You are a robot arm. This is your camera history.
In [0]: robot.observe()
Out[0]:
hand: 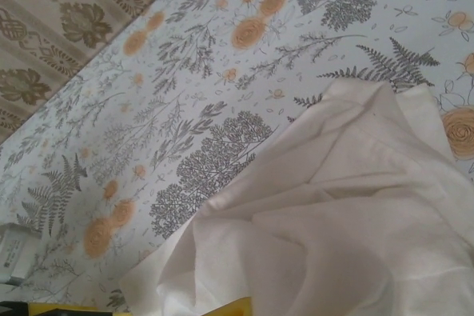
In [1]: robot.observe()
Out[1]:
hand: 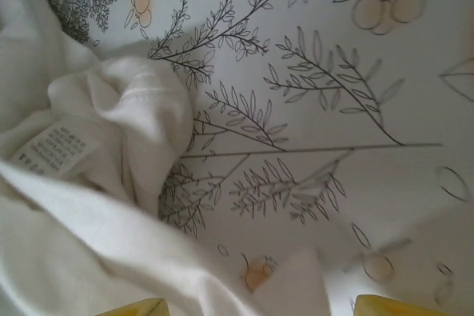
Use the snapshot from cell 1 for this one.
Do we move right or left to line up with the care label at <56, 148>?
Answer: Confirmed: left.
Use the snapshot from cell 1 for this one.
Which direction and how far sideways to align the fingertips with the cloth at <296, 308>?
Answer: Best guess: 12 mm to the right.
